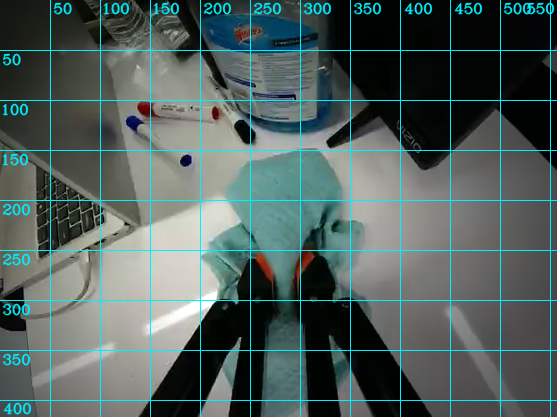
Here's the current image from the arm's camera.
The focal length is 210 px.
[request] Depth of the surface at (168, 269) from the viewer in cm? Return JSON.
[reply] {"value_cm": 22.9}
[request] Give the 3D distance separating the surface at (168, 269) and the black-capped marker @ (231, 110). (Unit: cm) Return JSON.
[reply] {"value_cm": 20.3}
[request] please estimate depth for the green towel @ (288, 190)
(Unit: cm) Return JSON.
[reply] {"value_cm": 15.6}
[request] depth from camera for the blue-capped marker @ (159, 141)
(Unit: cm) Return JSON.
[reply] {"value_cm": 26.6}
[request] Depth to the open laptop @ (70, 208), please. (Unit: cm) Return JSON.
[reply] {"value_cm": 25.8}
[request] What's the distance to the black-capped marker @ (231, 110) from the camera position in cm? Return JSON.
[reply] {"value_cm": 25.8}
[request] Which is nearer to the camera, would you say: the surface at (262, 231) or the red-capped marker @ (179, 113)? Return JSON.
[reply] {"value": "surface at (262, 231)"}
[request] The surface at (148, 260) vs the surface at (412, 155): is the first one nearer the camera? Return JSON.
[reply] {"value": false}
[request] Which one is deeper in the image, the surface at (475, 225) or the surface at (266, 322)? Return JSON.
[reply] {"value": "surface at (475, 225)"}
